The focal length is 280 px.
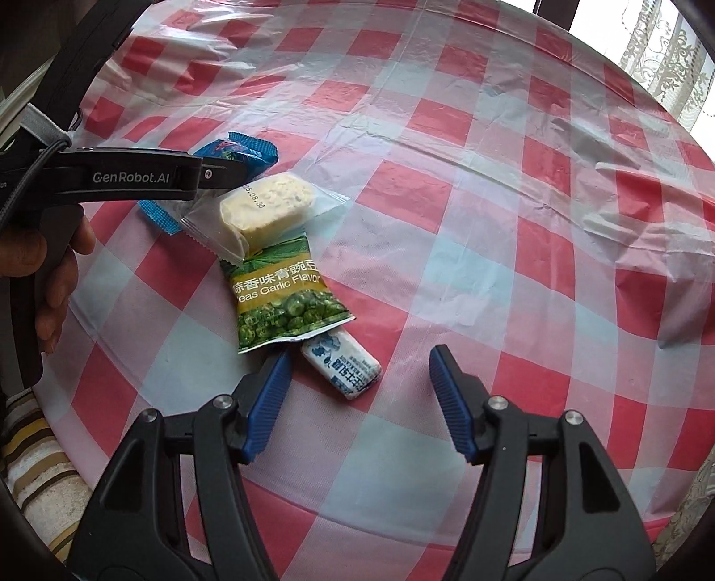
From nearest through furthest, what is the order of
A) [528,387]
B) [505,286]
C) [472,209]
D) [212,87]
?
[528,387]
[505,286]
[472,209]
[212,87]

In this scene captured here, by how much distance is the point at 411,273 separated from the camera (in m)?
0.152

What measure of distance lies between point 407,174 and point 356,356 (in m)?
0.138

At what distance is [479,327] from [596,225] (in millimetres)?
171

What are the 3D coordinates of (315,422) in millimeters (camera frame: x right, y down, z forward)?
(-21, 65, 112)

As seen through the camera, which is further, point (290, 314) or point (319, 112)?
point (319, 112)

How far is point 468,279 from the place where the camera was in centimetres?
15.3

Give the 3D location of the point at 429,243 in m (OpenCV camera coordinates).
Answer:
(0.041, -0.022, 0.163)

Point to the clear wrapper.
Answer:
(263, 205)

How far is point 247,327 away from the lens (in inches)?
4.33

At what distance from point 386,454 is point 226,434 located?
0.250ft

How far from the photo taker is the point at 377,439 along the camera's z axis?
110 millimetres

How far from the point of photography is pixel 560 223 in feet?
0.596

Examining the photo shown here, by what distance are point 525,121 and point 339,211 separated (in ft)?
0.750

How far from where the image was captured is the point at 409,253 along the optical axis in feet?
0.517

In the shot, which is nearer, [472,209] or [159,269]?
[159,269]

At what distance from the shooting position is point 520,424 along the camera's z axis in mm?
63

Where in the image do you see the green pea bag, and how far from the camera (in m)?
(285, 299), 0.118 m

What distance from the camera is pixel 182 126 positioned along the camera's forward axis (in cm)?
21.7
